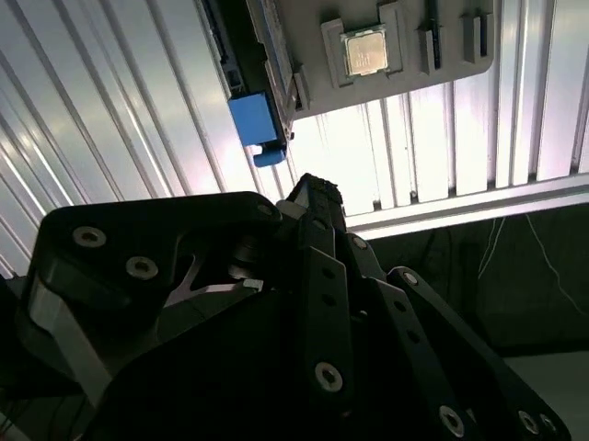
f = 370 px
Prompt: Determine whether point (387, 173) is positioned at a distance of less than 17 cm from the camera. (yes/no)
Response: No

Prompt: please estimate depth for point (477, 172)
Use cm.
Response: From the lens, point (477, 172) is about 37.6 cm away.

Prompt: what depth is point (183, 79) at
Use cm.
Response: Seen from the camera, point (183, 79) lies at a depth of 34.3 cm.

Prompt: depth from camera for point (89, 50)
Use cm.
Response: The camera is separated from point (89, 50) by 33.2 cm.

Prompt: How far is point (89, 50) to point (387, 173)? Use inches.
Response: The Euclidean distance from point (89, 50) to point (387, 173) measures 12.2 in.

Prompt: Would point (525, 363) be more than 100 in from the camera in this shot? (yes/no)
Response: No

